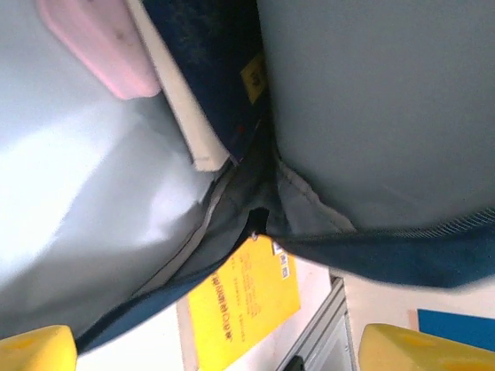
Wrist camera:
Query: Measured against the yellow booklet at pixel (238, 306), does the bag at pixel (74, 215) sit left or right in the frame?
Result: left
Query: Using the bag at pixel (74, 215) as the anchor, which vertical direction in the image is the yellow booklet at pixel (238, 306)? Answer up or down.
Result: down
Query: With respect to the bag at pixel (74, 215), where is the yellow booklet at pixel (238, 306) in depth from the camera: closer or farther?
Result: farther
